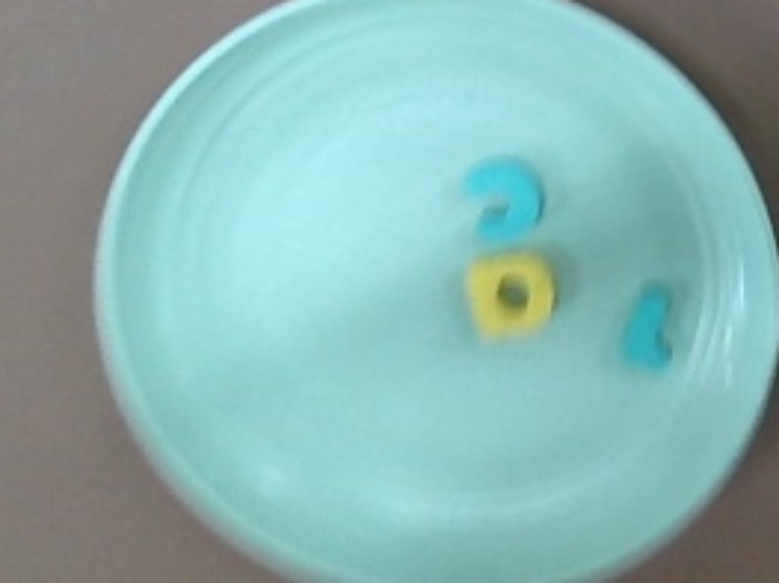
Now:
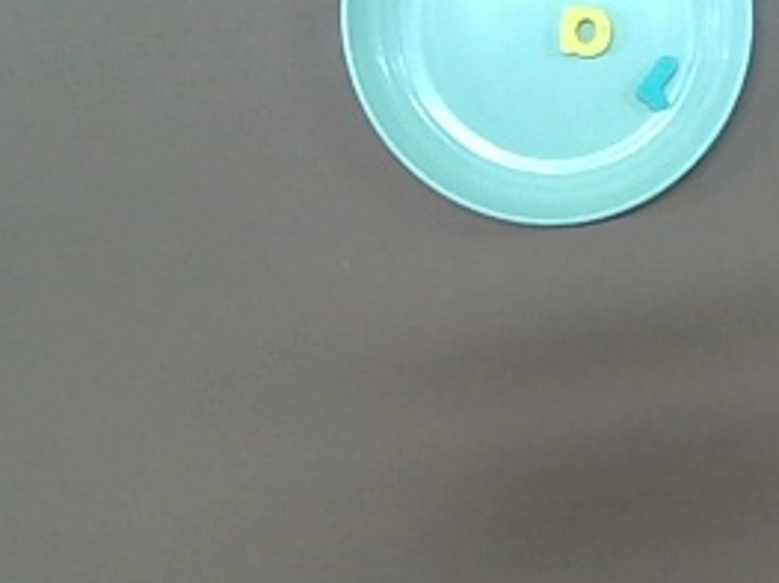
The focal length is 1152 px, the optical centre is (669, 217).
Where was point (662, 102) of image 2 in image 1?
[666, 349]
